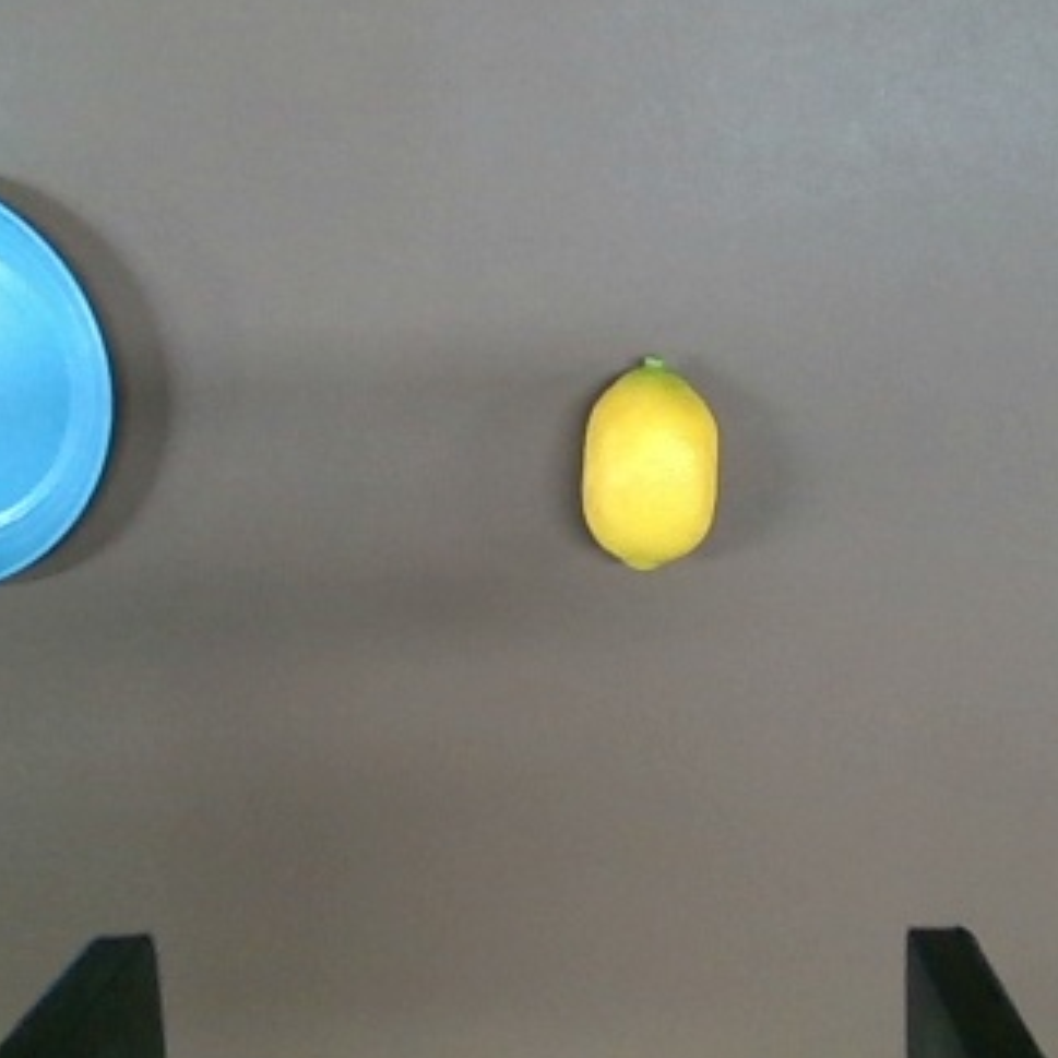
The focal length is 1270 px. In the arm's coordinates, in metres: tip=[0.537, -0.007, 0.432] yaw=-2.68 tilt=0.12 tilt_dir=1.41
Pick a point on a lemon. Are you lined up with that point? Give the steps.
Lemon: at (646, 466)
Spot straight below the gripper: (646, 439)
Error right in the picture ≈ 0.000 m
Error up in the picture ≈ -0.011 m
Picture right, in the arm's axes = (cos(yaw), sin(yaw)) = (cos(-2.68), sin(-2.68)) = (-0.895, -0.445)
Picture up, in the arm's axes = (-sin(yaw), cos(yaw)) = (0.445, -0.895)
Move = error right × picture right + error up × picture up = 0.000 × (-0.895, -0.445) + (-0.011) × (0.445, -0.895) = (-0.005, 0.010) m
Goal = tip + move = (0.537, -0.007) + (-0.005, 0.010) = (0.532, 0.003) m
Length of the move = √((-0.005)² + 0.010²) = 0.011 m
Lined up (within 0.02 m)? 0.011 < 0.02, so yes
